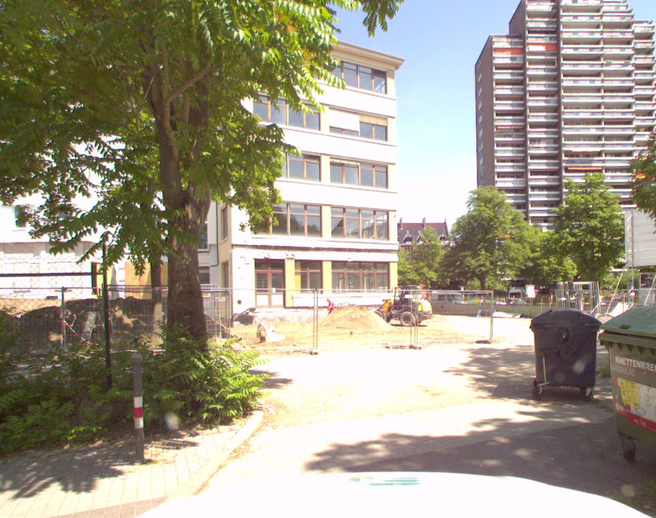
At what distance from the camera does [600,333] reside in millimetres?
4082

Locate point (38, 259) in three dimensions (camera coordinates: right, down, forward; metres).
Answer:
(-20.89, 0.20, 36.20)

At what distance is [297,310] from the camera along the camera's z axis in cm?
3392

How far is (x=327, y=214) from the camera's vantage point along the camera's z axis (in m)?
35.3

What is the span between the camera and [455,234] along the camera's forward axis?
148 ft

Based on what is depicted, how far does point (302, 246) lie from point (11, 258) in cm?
2133

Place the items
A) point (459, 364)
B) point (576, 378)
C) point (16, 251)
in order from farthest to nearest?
1. point (16, 251)
2. point (459, 364)
3. point (576, 378)

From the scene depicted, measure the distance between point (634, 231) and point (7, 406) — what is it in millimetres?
31380

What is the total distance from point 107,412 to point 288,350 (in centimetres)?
986

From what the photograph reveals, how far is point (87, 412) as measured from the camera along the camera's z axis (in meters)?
5.89

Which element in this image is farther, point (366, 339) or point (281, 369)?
point (366, 339)

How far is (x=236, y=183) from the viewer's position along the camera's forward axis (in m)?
5.29

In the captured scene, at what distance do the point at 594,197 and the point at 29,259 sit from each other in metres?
42.7

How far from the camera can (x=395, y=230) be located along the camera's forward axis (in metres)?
37.5

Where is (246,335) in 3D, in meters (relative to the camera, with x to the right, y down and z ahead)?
(-3.74, 3.64, 21.90)

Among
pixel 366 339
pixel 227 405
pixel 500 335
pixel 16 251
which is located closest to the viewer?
pixel 227 405

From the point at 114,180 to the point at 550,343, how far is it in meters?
6.30

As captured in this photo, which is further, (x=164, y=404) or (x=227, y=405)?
(x=227, y=405)

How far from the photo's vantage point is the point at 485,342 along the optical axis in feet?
54.4

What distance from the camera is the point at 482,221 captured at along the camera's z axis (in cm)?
4354

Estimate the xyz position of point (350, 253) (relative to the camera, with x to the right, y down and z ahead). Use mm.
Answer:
(2010, -376, 35860)

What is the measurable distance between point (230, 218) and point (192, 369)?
2780 centimetres

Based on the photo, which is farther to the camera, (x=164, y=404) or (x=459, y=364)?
(x=459, y=364)
